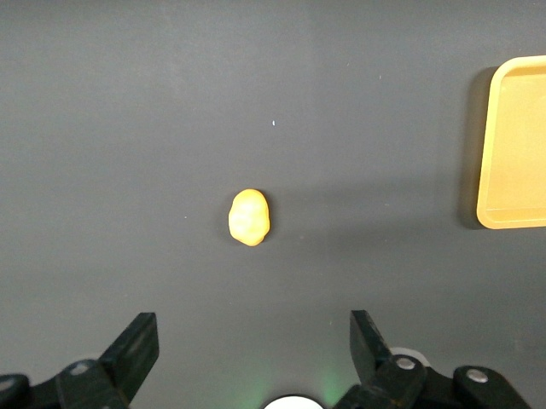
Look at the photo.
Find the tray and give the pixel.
[512, 144]
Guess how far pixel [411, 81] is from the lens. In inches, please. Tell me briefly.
The depth of pixel [411, 81] is 20.0 in.
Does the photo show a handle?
No.
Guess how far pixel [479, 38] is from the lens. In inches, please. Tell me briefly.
In camera coordinates, pixel [479, 38] has a depth of 19.3 in.
